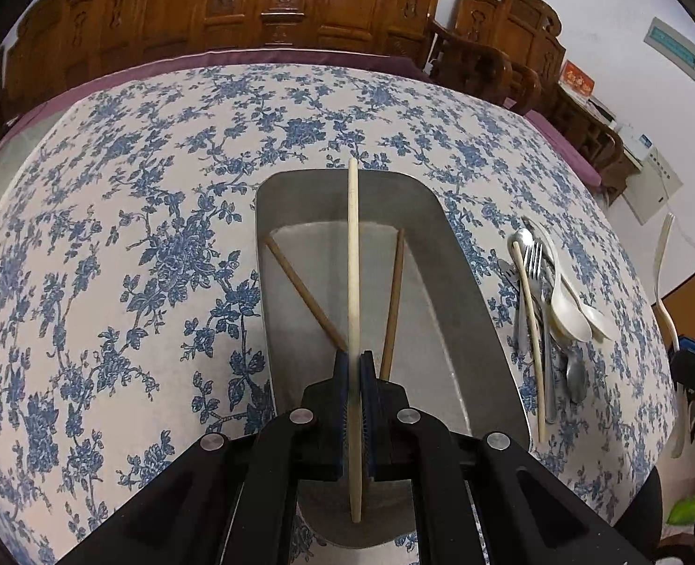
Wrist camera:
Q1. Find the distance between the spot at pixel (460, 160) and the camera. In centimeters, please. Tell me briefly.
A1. About 33.0 centimetres from the camera.

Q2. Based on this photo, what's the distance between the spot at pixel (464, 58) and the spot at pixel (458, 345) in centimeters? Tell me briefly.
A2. Roughly 94.0 centimetres.

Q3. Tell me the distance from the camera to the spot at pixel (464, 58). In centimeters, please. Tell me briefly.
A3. Somewhere near 65.6 centimetres.

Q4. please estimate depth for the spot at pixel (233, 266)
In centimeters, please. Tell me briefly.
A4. Roughly 19.2 centimetres from the viewpoint.

